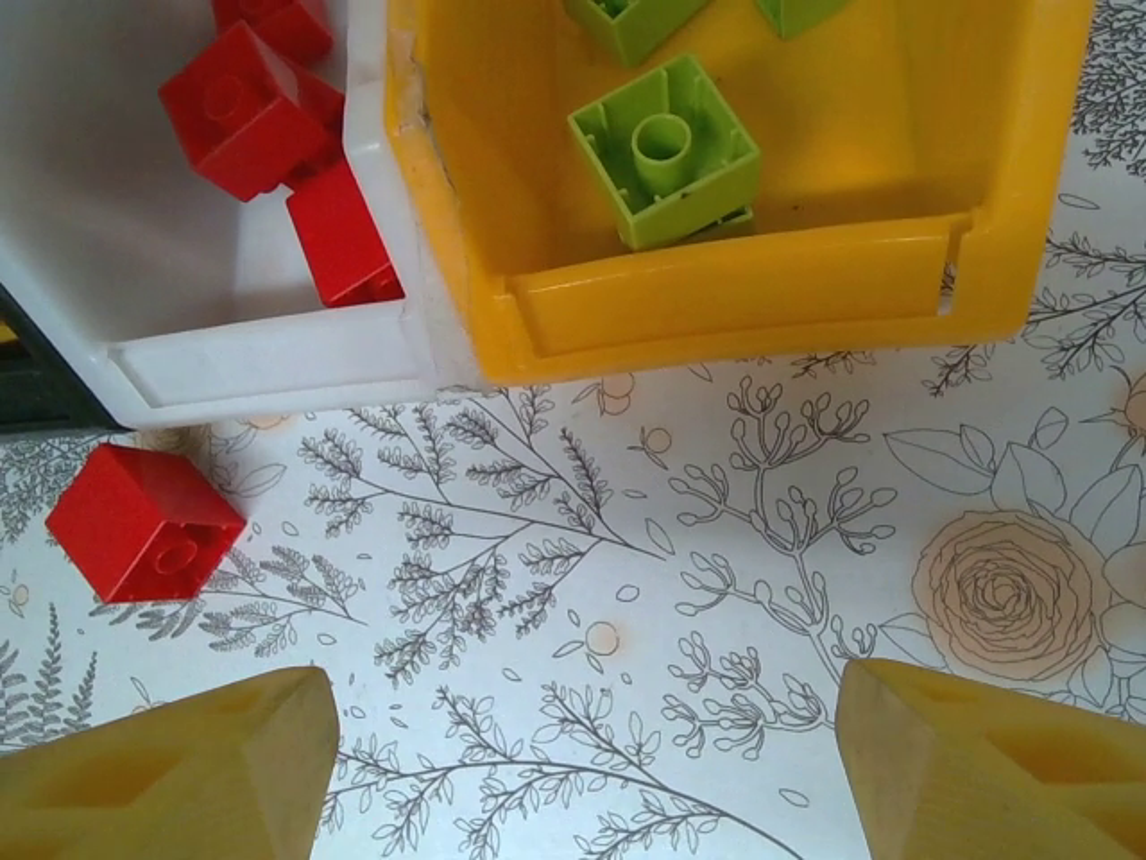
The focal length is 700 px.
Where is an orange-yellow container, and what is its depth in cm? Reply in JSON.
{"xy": [717, 296], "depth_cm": 15.0}
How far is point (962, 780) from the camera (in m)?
0.065
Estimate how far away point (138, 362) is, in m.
0.195
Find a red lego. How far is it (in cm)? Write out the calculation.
Position in the image: (144, 520)
Endpoints: (75, 480), (209, 576)
Span in the image = √((209 - 75)² + (576 - 480)²) = 165 px
True span ≈ 4.9 cm
Distance from the camera = focal length · true span / span in the image = 700 · 4.9 / 165 = 20.8 cm
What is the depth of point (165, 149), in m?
0.220
